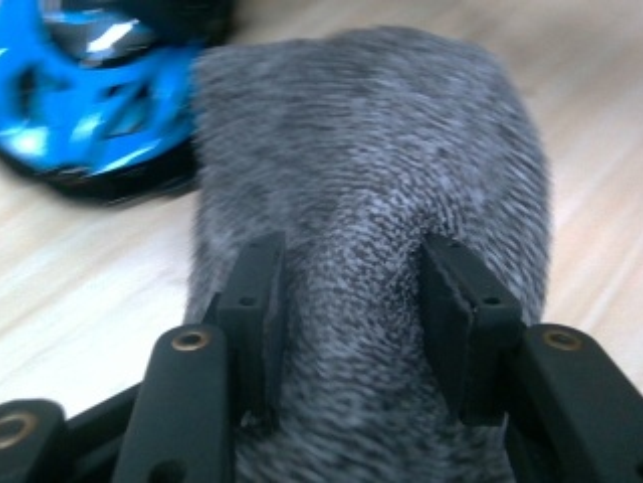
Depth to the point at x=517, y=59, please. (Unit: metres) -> About 0.184 metres.
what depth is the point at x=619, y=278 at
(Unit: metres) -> About 0.150 metres.
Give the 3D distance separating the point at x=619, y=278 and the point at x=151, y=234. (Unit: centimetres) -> About 15.5 centimetres.
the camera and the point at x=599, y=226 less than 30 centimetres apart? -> Yes.
